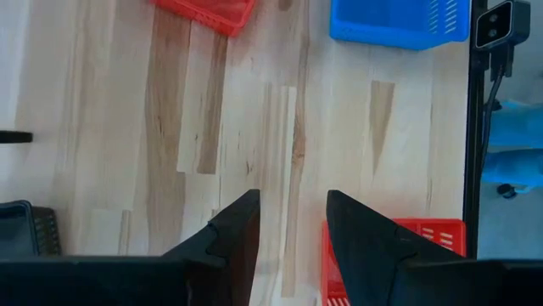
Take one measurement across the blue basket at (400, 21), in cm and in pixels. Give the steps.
Actual span ≈ 15.4 cm
Edge pixels: (330, 25), (468, 25)
Span in the image = 468 - 330 = 138 px
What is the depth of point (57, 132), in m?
0.306
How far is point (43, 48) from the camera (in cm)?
30.9
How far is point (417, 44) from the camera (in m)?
0.334
